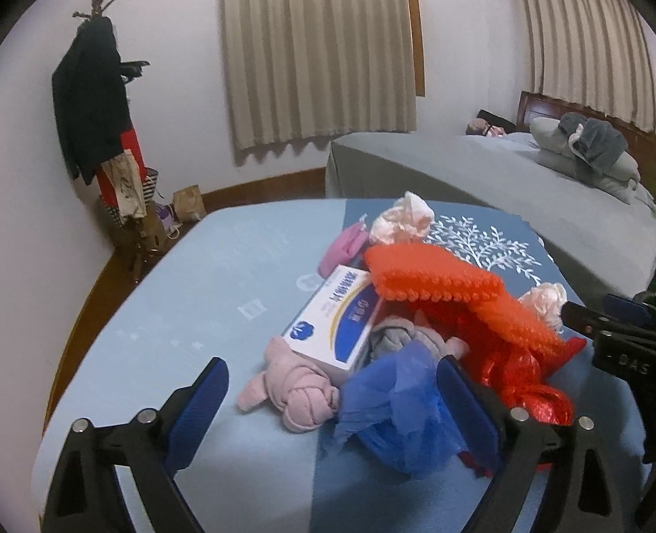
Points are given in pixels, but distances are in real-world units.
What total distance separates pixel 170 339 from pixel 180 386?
6.1 centimetres

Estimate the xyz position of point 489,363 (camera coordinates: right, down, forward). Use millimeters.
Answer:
(103, 61, 143)

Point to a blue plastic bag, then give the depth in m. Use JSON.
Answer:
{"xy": [403, 413], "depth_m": 0.109}

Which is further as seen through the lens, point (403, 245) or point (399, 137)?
point (399, 137)

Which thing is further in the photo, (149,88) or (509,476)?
(149,88)

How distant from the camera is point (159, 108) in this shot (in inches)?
55.55

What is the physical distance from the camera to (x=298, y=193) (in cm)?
212.9

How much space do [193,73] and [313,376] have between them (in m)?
2.117

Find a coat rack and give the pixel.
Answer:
(98, 113)

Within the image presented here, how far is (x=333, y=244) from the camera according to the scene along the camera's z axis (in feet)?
0.967

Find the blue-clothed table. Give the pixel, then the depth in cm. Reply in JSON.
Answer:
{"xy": [226, 291], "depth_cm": 28.4}

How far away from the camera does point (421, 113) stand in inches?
85.27

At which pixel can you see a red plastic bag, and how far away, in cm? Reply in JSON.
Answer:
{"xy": [518, 370], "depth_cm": 12.5}

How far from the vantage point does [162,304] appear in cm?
27.0

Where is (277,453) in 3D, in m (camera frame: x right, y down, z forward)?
(-0.032, 0.117, 0.140)

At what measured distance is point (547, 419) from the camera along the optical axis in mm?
94

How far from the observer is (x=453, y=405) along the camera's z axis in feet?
0.282

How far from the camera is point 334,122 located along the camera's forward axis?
6.320ft

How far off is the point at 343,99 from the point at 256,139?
735mm

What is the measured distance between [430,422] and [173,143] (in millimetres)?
2147

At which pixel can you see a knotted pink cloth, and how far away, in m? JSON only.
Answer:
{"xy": [295, 390], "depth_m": 0.148}

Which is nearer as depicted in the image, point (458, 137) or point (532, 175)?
point (532, 175)
